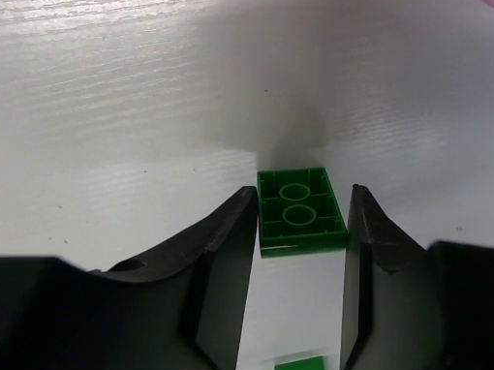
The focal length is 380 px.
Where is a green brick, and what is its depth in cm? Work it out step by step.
Position in the image: (301, 223)
Edge pixels: (259, 214), (338, 209)
Apparent span = √((338 - 259)² + (214 - 209)²) = 79 px
Physical span ≈ 3.1 cm
Distance = focal length × physical span / apparent span = 380 × 3.1 / 79 = 14.9 cm
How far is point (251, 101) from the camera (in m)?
0.157
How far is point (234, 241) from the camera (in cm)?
11.0
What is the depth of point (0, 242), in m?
0.172
